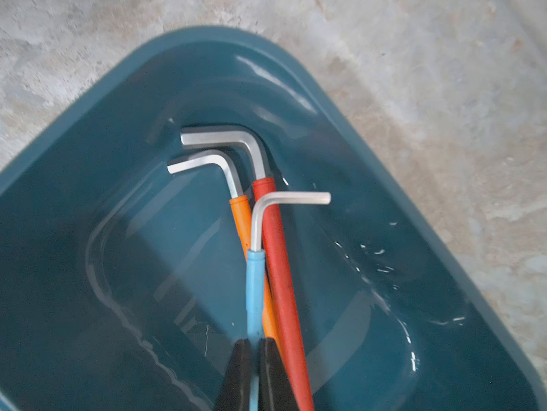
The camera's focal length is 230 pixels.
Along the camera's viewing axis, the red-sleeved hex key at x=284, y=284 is 129 millimetres out.
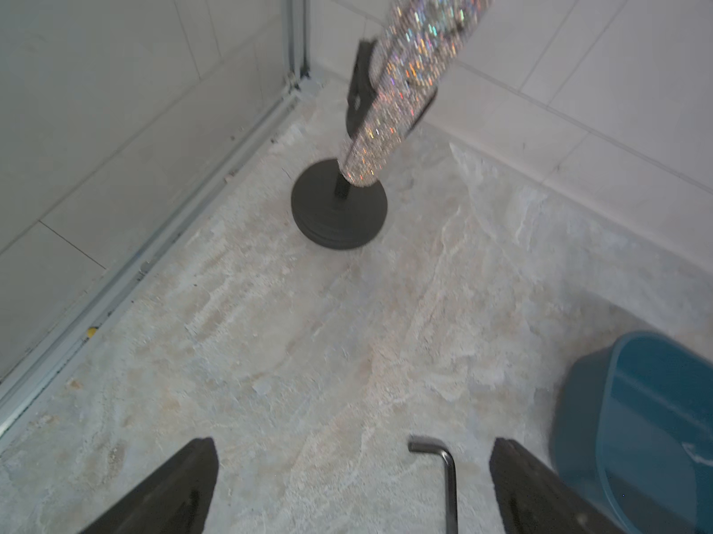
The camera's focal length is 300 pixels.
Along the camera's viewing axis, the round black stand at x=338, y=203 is 333 millimetres out.
